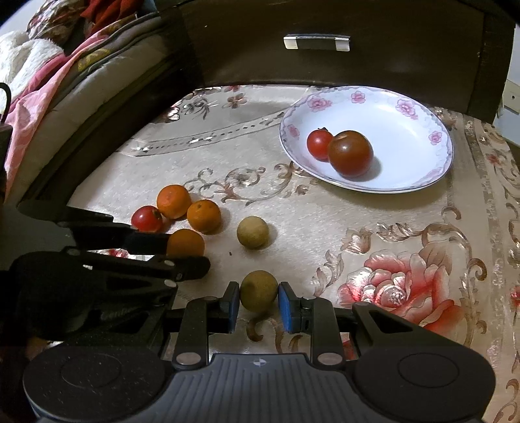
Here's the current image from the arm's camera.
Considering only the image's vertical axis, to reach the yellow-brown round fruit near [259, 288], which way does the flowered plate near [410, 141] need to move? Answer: down
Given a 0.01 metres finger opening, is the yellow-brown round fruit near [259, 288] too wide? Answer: yep
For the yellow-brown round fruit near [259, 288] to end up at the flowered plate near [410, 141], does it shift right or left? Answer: right
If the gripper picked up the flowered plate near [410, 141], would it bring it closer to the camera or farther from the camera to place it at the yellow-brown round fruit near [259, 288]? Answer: closer
